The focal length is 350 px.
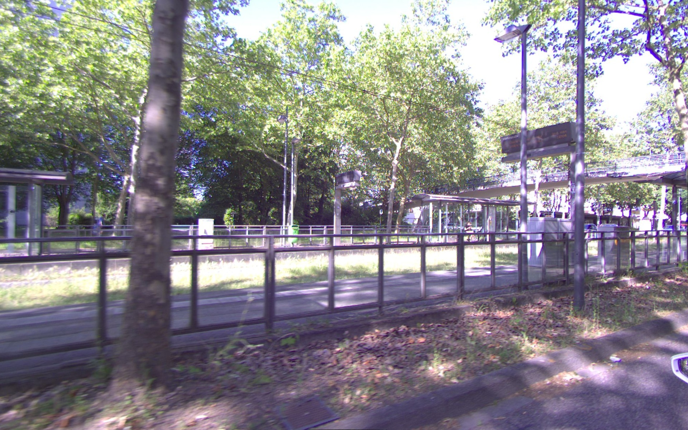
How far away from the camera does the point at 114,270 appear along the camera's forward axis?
31.8 feet

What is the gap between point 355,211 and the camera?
48313 mm

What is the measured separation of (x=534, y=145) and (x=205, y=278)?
8096mm

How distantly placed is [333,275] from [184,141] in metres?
29.4

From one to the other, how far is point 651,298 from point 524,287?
2.25m

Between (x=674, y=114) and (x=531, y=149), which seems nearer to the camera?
(x=531, y=149)

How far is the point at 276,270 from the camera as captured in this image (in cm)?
932

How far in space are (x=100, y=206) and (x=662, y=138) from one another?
6326cm

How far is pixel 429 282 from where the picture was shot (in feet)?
20.4

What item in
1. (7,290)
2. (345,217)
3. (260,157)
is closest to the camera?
(7,290)

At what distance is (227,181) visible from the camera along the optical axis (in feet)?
113

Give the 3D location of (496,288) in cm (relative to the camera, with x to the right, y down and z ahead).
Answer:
(248, 113, 585)

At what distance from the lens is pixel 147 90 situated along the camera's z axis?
2.50 meters

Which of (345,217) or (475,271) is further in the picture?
(345,217)

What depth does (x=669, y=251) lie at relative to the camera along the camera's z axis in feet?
30.8

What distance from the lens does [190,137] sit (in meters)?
31.8

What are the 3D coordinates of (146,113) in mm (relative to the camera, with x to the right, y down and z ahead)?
(-1412, -704, 2487)

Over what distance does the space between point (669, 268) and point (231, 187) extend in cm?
3232

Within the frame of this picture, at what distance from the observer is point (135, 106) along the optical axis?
2.52 metres

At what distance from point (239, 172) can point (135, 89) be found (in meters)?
34.9

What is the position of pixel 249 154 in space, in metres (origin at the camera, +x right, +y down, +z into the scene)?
(-9.41, -5.86, 34.22)

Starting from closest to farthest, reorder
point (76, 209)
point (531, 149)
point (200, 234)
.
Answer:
point (200, 234) < point (531, 149) < point (76, 209)

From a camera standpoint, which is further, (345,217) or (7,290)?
(345,217)
